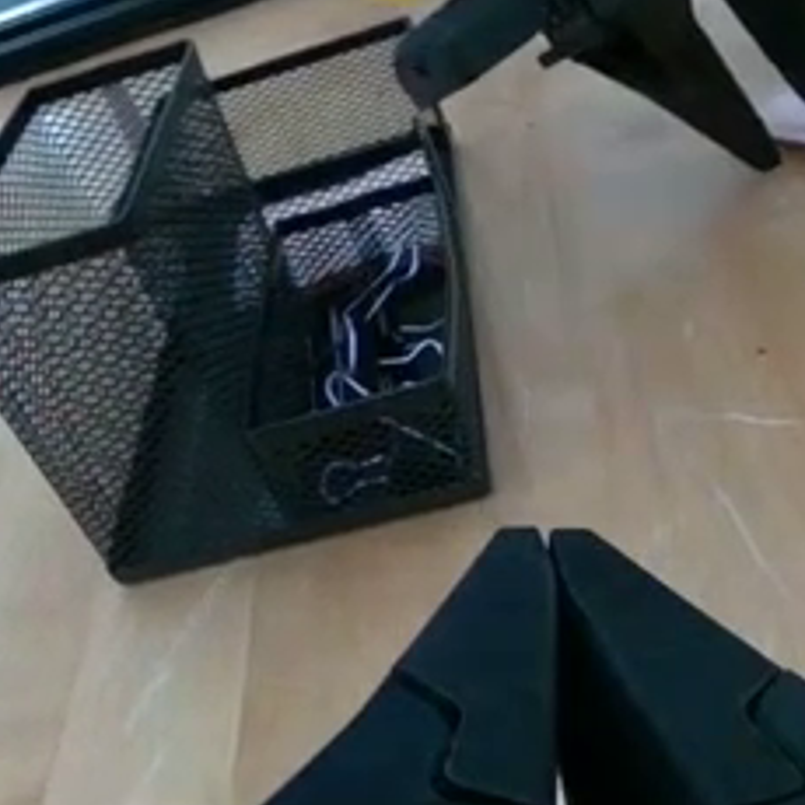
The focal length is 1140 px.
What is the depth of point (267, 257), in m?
0.344
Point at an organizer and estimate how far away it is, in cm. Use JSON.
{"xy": [187, 211], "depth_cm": 28.4}
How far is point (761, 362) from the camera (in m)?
0.287
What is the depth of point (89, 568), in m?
0.307
